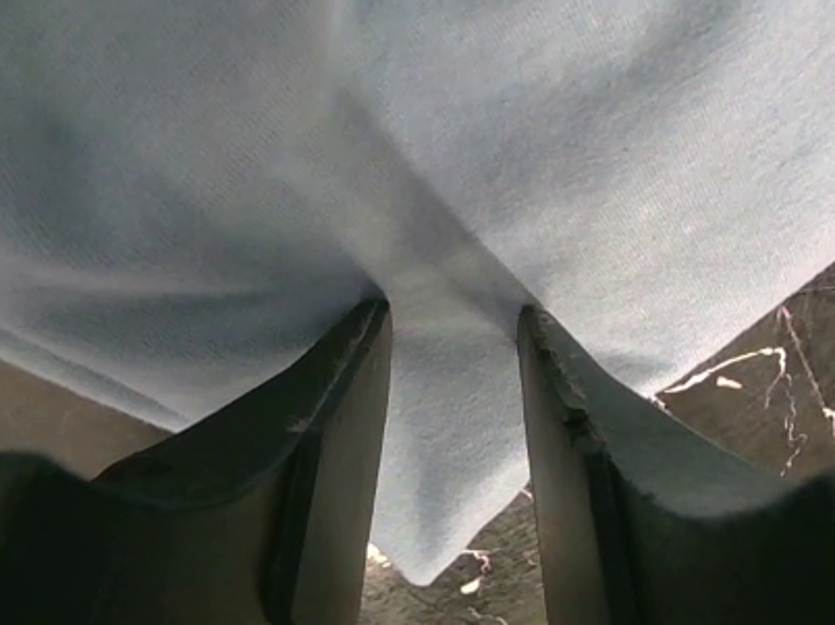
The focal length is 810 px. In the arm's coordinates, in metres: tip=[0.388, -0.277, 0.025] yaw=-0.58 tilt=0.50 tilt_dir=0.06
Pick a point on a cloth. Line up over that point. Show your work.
Cloth: at (214, 28)
Spot straight below the gripper: (449, 326)
Error right in the picture ≈ -0.034 m
Error up in the picture ≈ 0.064 m
Picture right, in the arm's axes = (cos(yaw), sin(yaw)) = (cos(-0.58), sin(-0.58)) = (0.836, -0.548)
Picture up, in the arm's axes = (-sin(yaw), cos(yaw)) = (0.548, 0.836)
Move = error right · picture right + error up · picture up = -0.034 · (0.836, -0.548) + 0.064 · (0.548, 0.836) = (0.007, 0.072) m
New position = tip + move = (0.388, -0.277) + (0.007, 0.072) = (0.395, -0.205) m
Distance to move = √(0.007² + 0.072²) = 0.072 m
Lined up before the move (within 0.02 m)? 0.072 ≥ 0.02, so no
